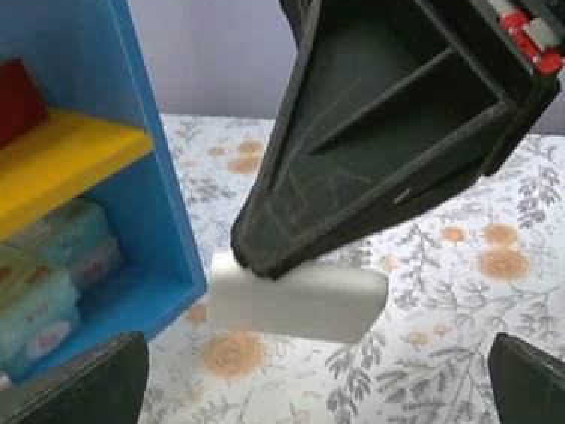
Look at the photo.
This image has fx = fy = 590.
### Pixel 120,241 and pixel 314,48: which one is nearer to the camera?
pixel 314,48

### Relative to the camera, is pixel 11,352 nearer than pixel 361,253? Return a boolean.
true

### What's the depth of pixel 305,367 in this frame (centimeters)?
39.0

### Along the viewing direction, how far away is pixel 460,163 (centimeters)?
15.7

